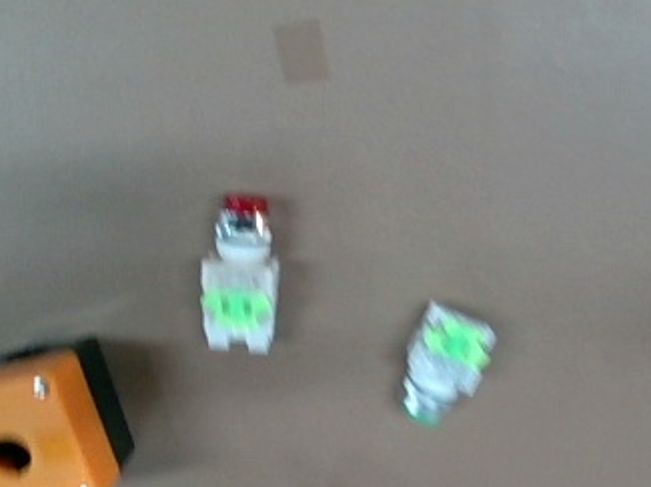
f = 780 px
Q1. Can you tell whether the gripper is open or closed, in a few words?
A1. No, it isn't clear.

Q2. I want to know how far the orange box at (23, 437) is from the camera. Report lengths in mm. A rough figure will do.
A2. around 405 millimetres

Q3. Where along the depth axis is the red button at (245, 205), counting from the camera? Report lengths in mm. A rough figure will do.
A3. around 419 millimetres

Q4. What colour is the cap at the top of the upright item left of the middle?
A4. The cap is red.

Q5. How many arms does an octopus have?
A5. An octopus has eight arms.

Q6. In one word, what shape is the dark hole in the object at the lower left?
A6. Round

